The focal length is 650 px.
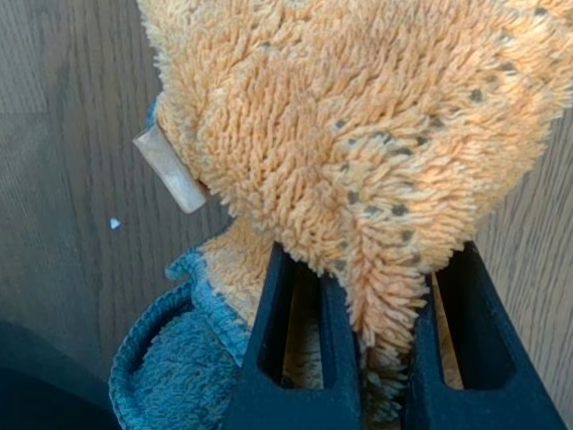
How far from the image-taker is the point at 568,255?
449mm

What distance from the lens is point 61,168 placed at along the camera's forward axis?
447mm

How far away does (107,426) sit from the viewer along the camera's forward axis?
518 mm

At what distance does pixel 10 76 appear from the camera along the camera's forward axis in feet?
1.379

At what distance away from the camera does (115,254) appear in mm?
474

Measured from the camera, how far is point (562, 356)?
0.487m

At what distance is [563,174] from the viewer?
1.386 feet

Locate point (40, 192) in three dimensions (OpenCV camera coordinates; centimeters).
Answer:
(-17.0, -1.6, 45.6)

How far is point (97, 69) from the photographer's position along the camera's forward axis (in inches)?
16.30

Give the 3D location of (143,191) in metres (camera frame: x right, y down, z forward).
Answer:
(-0.098, -0.016, 0.451)

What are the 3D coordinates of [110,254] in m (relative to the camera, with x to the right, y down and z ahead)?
(-0.127, 0.028, 0.474)

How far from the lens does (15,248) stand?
47.8cm
